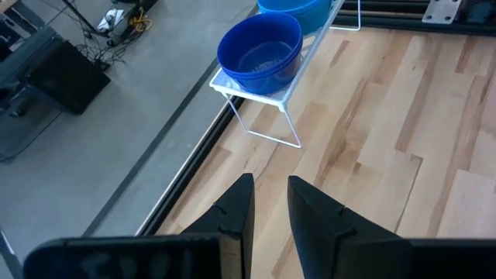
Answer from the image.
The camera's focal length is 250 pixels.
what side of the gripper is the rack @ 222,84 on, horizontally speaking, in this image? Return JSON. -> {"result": "left"}
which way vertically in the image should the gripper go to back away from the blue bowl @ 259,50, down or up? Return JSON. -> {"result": "down"}
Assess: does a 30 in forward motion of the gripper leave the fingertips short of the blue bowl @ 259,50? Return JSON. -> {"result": false}
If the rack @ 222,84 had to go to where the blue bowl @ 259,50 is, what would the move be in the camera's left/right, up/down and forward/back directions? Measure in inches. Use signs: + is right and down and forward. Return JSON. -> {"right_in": 2.2, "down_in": -2.1, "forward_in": 0.1}
